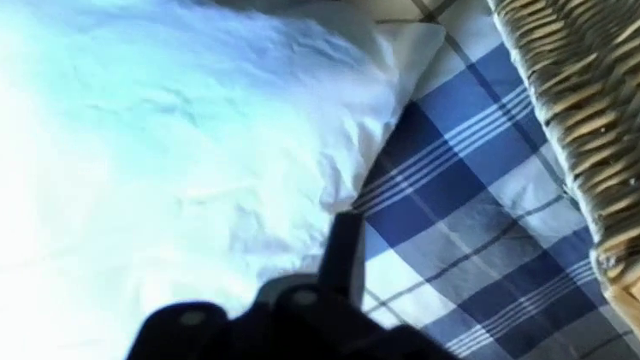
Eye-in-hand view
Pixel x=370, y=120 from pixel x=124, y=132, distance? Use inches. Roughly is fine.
Approx. 10 inches
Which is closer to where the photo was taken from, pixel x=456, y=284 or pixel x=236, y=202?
Pixel x=236, y=202
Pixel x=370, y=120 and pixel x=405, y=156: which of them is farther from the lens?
Pixel x=405, y=156
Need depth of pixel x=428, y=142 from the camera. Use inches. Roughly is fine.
Approx. 29 inches
